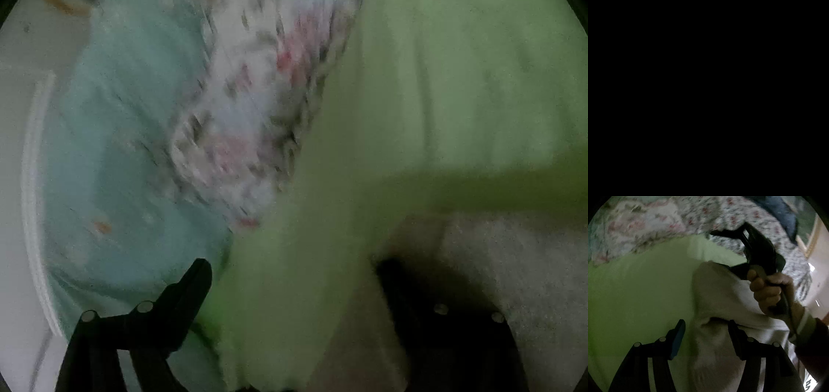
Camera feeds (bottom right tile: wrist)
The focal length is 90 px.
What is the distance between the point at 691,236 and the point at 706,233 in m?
0.091

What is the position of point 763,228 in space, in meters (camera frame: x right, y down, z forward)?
(0.300, -0.360, 0.323)

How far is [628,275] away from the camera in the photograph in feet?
0.501

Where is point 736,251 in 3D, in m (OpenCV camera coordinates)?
(0.166, -0.257, 0.469)

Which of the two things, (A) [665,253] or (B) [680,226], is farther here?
(B) [680,226]

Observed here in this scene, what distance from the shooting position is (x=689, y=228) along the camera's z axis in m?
0.382

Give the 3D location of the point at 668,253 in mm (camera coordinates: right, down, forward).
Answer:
(-119, -136, 250)

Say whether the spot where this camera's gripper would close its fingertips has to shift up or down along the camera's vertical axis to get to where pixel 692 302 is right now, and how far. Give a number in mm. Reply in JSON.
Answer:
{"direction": "up", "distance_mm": 23}

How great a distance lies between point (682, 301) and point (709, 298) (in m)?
0.055

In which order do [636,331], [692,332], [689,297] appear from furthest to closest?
[689,297] > [692,332] > [636,331]

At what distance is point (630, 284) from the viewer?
14.4 centimetres

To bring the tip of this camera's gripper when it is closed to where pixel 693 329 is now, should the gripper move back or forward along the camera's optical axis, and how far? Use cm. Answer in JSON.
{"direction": "forward", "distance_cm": 2.2}

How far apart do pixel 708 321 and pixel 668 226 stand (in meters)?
0.353

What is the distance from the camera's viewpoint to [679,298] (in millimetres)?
177

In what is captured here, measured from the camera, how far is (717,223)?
34.6 centimetres

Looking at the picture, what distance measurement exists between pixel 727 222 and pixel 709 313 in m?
0.431

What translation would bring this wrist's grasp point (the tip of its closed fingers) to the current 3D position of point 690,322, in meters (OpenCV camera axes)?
(-0.028, 0.009, 0.027)

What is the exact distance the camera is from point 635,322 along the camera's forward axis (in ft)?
0.369

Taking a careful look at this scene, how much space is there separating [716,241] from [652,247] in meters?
0.328

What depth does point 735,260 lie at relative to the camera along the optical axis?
392mm

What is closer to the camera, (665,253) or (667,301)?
(667,301)

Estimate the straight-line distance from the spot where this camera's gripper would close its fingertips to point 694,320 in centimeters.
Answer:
3.9

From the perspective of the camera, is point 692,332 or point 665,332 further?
point 692,332

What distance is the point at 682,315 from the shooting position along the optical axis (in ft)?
0.521

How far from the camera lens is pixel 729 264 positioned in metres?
0.350

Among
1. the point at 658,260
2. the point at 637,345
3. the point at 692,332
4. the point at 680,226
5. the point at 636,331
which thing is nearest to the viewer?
the point at 637,345

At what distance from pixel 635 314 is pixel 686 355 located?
106 millimetres
